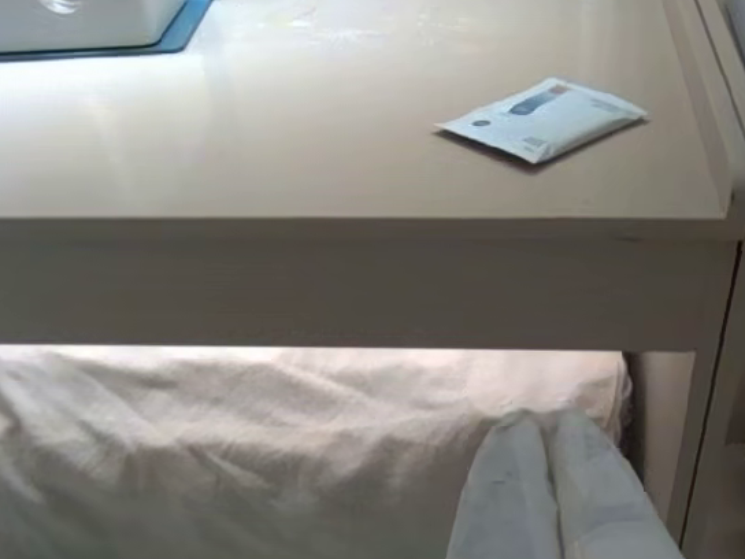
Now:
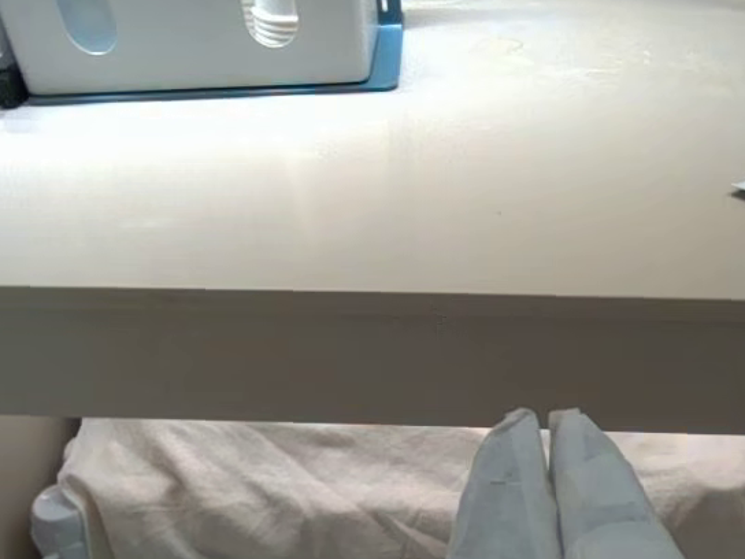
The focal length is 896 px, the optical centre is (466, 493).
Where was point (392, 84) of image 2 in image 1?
[180, 46]
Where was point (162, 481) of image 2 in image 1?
[2, 422]
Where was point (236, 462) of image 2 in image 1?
[69, 403]
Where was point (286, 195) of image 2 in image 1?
[44, 141]
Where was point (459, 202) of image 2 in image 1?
[192, 144]
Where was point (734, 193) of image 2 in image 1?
[436, 132]
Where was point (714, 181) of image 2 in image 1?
[427, 122]
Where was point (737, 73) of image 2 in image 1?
[496, 32]
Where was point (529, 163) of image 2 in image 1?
[269, 111]
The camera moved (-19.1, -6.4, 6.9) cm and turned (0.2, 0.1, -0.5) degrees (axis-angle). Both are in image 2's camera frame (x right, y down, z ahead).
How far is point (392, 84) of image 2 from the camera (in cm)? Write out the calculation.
Match in image 1: (180, 46)
Lens distortion: small
Without the rotation = (180, 46) rotated by (-0.2, -0.1, 0.5) degrees = (183, 47)
Disparity in x = 183 − 392 = -209 px
Pixels from centre = 183 − 466 = -283 px
Depth = (focal length × move right − pixels from centre × move ahead) / disparity = (896 × (-19.1) − (-283) × 6.9) / (-209) = (-17113.6 − (-1952.7)) / (-209) = -15160.9 / (-209) = 72.5 cm
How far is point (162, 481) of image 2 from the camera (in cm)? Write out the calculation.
Match in image 1: (2, 422)
Lens distortion: small
Without the rotation = (2, 422) rotated by (-0.2, -0.1, 0.5) degrees = (1, 421)
Disparity in x = 1 − 162 = -161 px
Pixels from centre = 1 − 466 = -465 px
Depth = (focal length × move right − pixels from centre × move ahead) / disparity = (896 × (-19.1) − (-465) × 6.9) / (-161) = (-17113.6 − (-3208.5)) / (-161) = -13905.1 / (-161) = 86.4 cm
